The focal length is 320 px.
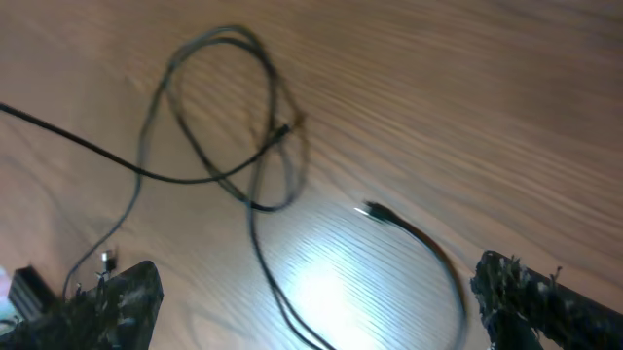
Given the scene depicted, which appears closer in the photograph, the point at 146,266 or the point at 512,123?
the point at 146,266

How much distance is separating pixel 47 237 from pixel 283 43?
1.741 ft

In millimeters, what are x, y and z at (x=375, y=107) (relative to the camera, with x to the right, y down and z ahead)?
(61, -60, 287)

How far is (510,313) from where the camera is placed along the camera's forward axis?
81 mm

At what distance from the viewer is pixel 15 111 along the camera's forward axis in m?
0.583

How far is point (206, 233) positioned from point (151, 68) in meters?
0.234

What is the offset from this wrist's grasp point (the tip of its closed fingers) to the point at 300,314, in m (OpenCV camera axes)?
(-0.008, 0.109, 0.226)

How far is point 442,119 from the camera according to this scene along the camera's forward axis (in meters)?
0.263

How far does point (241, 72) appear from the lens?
1.158 feet

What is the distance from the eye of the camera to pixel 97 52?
18.59 inches

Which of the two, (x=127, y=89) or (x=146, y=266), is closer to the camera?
(x=146, y=266)

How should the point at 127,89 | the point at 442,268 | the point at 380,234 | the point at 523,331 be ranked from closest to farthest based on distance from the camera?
the point at 523,331
the point at 442,268
the point at 380,234
the point at 127,89

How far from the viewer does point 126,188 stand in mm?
442

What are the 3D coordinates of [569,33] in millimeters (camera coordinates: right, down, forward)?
(188, -101, 226)

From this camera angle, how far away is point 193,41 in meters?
0.386

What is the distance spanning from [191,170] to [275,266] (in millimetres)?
159

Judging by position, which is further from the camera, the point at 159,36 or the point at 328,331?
the point at 159,36

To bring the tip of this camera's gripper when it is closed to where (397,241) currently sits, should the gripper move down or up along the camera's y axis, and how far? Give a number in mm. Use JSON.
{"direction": "down", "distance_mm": 25}

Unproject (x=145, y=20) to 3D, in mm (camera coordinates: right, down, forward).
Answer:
(-221, -207, 425)

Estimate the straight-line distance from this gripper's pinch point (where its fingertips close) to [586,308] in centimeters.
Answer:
6.5

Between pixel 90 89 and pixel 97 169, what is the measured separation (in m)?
0.125

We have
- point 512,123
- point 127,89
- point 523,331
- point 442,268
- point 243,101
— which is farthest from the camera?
point 127,89

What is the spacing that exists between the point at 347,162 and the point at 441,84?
0.105m

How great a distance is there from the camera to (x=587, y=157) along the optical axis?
0.725 ft

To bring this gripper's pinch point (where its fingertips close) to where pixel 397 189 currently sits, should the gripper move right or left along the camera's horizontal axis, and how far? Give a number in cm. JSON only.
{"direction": "right", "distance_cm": 7.9}

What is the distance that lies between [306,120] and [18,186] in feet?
1.974

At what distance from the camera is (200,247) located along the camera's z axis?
0.381 meters
